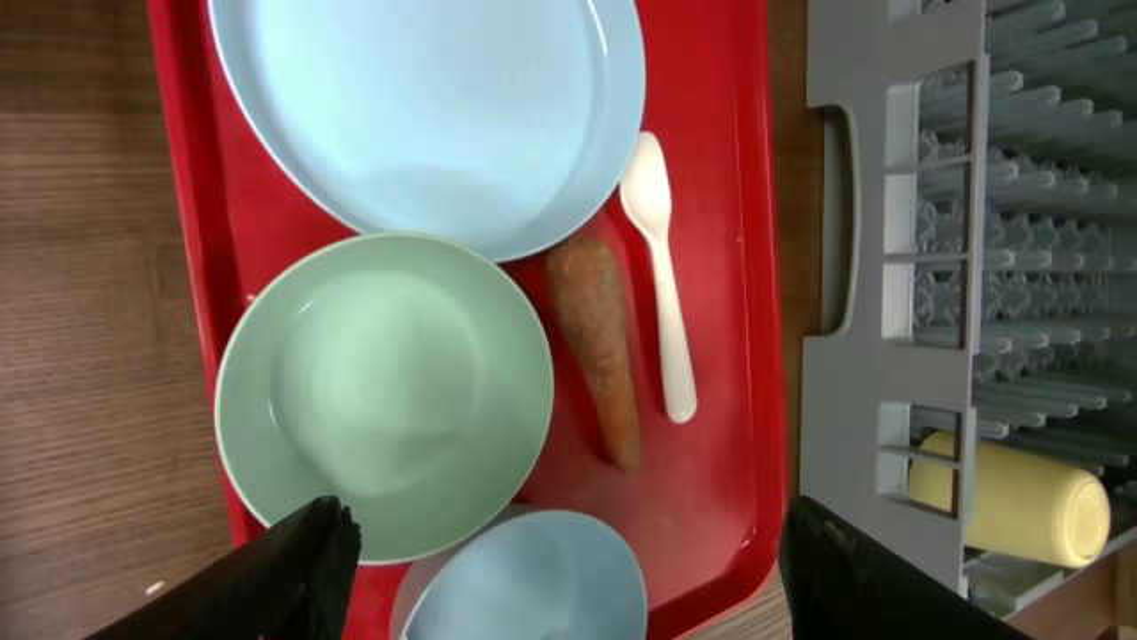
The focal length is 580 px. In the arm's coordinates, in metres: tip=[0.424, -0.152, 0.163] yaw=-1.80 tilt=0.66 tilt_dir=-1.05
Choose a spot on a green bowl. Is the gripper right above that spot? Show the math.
Green bowl: pixel (384, 409)
Where the gripper would land: (368, 392)
Offset right in the image ≈ 0.006 m
Offset up in the image ≈ -0.008 m
Image right, in the arm's axes = (cos(yaw), sin(yaw)) = (cos(-1.80), sin(-1.80)) = (-0.227, -0.974)
Image up, in the arm's axes = (-sin(yaw), cos(yaw)) = (0.974, -0.227)
Move = offset right × image right + offset up × image up = 0.006 × (-0.227, -0.974) + (-0.008) × (0.974, -0.227) = (-0.009, -0.004) m
Target = tip + move = (0.424, -0.152) + (-0.009, -0.004) = (0.415, -0.156) m
Distance to move = √((-0.009)² + (-0.004)²) = 0.010 m
Lined up (within 0.02 m)? 0.010 < 0.02, so yes
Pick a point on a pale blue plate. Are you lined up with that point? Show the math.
Pale blue plate: pixel (427, 107)
Where the gripper would land: (368, 392)
Offset right in the image ≈ 0.024 m
Offset up in the image ≈ 0.123 m
Image right, in the arm's axes = (cos(yaw), sin(yaw)) = (cos(-1.80), sin(-1.80)) = (-0.227, -0.974)
Image up, in the arm's axes = (-sin(yaw), cos(yaw)) = (0.974, -0.227)
Move = offset right × image right + offset up × image up = 0.024 × (-0.227, -0.974) + 0.123 × (0.974, -0.227) = (0.114, -0.051) m
Target = tip + move = (0.424, -0.152) + (0.114, -0.051) = (0.538, -0.203) m
Distance to move = √(0.114² + (-0.051)²) = 0.125 m
Lined up (within 0.02 m)? 0.125 ≥ 0.02, so no
